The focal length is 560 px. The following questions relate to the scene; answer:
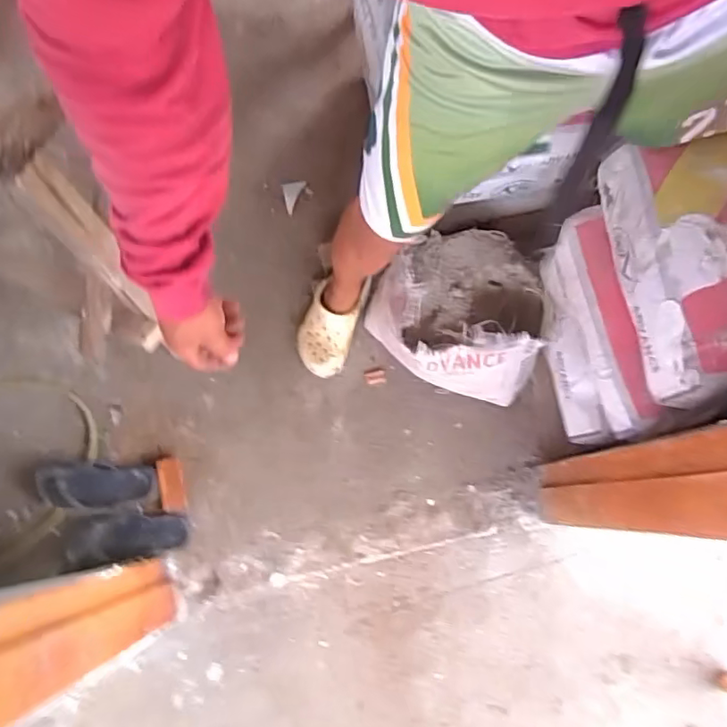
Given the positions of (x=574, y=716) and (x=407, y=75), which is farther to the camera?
(x=574, y=716)

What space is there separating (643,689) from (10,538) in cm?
128.6

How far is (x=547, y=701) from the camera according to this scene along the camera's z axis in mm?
1121

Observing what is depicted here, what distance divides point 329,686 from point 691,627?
2.438ft

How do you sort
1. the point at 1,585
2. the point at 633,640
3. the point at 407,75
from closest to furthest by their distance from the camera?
the point at 407,75, the point at 1,585, the point at 633,640

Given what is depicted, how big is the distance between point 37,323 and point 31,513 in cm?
41.9

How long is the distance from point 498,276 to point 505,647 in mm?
762

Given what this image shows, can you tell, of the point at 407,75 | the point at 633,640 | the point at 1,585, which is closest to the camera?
the point at 407,75

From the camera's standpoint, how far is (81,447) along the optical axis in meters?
1.129

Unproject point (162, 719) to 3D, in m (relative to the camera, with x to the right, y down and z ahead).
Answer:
(-0.387, 0.683, 1.074)

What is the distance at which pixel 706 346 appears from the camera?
2.215 ft

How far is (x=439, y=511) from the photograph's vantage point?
3.791 ft

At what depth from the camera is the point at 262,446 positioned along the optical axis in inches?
46.45

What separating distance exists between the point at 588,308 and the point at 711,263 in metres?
0.209

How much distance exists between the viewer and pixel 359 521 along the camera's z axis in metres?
1.141

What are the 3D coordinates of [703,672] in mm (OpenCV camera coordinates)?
(691, 629, 1137)

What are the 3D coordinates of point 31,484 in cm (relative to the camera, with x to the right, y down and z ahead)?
(-66.6, 24.3, 112.2)

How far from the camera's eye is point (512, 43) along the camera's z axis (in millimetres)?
488

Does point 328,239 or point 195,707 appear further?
point 328,239

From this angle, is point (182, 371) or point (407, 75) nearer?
point (407, 75)

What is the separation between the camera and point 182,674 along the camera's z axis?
1082 millimetres

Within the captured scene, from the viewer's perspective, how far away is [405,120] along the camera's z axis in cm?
60.5

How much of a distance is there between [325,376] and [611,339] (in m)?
0.595
